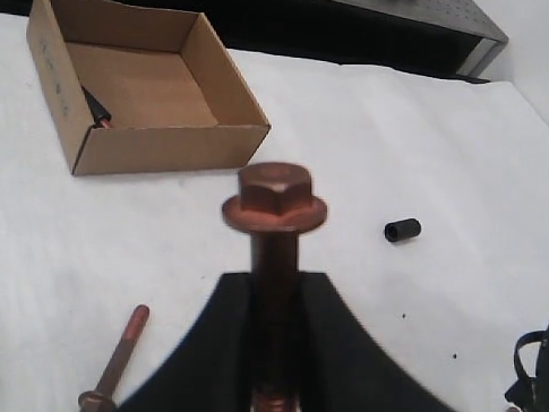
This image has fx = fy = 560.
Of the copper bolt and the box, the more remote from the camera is the box.
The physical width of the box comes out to 6 inches.
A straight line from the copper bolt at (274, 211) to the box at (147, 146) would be 12 inches long.
